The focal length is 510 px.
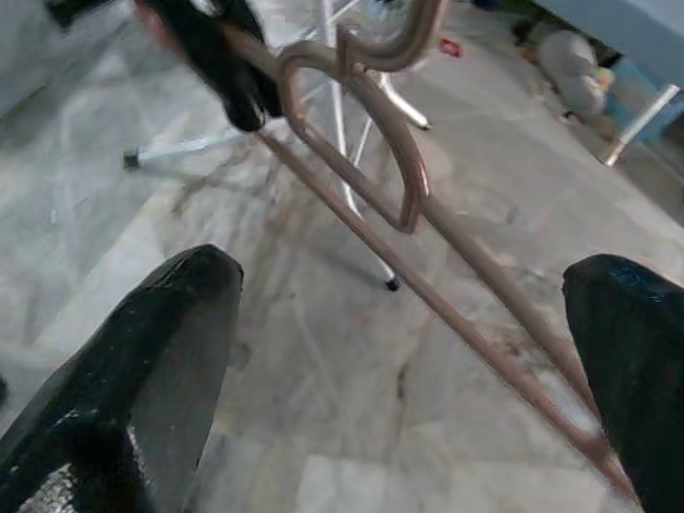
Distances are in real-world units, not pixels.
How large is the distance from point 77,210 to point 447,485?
0.855m

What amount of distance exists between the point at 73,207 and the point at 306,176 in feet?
1.641

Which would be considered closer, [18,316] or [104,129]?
[18,316]

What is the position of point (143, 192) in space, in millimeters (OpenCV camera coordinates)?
(-391, -125, 1026)

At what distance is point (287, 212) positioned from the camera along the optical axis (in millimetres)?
1125

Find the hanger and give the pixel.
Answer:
(405,178)

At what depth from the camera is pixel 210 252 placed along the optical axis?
9.7 cm

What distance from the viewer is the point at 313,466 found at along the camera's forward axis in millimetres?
880

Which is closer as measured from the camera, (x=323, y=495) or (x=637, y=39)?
(x=637, y=39)

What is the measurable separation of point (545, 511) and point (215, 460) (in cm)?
65.0

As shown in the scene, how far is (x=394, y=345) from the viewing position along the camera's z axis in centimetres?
105.1

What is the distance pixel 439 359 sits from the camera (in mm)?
1075

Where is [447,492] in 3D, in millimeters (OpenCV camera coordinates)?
(197, 438, 937)

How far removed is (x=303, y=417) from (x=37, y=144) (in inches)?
28.35

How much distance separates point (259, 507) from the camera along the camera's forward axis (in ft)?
2.707

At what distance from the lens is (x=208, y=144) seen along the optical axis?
1.044 meters

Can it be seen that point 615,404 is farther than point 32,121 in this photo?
No

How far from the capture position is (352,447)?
0.917 meters
